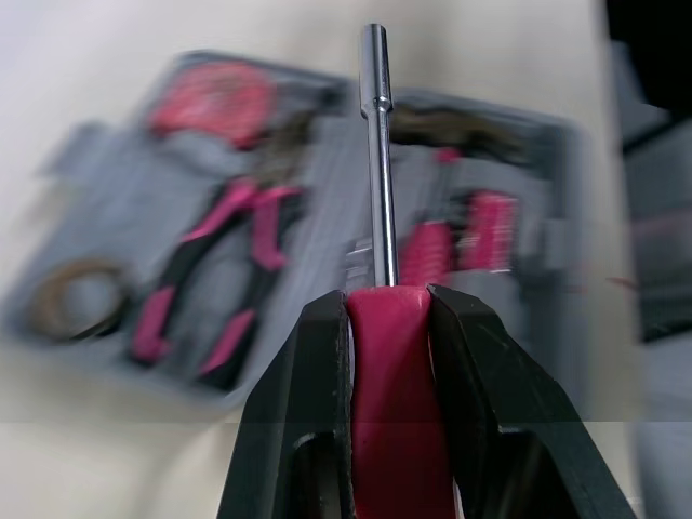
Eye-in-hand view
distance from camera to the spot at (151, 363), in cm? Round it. About 17 centimeters
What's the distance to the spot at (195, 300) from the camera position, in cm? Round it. About 19 centimeters
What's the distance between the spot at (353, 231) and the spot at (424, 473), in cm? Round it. About 14 centimeters
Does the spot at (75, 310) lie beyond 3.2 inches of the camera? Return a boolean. True
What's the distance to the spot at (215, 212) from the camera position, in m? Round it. About 0.21 meters
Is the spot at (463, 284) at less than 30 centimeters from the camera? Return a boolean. True
